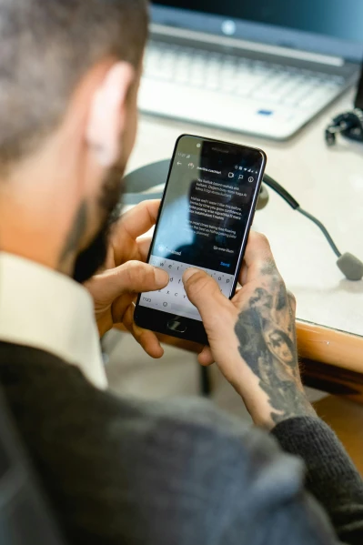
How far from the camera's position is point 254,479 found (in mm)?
371

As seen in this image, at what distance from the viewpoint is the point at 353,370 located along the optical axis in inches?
26.8

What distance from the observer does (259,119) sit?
3.20 ft

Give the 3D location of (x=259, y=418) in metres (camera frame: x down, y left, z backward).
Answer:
(0.14, -0.07, -0.64)

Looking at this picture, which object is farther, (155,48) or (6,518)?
(155,48)

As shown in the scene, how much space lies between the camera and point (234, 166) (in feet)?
2.40

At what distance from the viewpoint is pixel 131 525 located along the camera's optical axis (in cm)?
36

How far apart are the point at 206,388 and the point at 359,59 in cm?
72

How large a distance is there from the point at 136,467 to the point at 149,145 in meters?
0.63

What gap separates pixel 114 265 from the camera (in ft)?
2.55

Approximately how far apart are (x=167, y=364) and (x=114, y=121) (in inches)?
44.6

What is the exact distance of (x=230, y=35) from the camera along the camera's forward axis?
1185 millimetres

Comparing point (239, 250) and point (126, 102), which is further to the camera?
point (239, 250)

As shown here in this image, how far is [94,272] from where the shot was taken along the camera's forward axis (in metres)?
0.70

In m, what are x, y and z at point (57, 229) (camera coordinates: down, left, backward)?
(-0.03, 0.08, -0.45)

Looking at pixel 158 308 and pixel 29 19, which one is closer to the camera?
pixel 29 19

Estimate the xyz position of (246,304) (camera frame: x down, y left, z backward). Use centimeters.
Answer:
(3, -7, -70)

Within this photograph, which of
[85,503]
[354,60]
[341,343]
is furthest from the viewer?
[354,60]

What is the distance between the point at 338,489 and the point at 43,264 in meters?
0.32

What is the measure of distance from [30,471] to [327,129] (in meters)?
0.78

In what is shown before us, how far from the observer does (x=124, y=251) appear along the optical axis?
2.56ft

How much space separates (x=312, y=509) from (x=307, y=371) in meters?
0.35

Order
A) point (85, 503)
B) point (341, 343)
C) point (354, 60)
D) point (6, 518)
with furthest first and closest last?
point (354, 60) → point (341, 343) → point (85, 503) → point (6, 518)
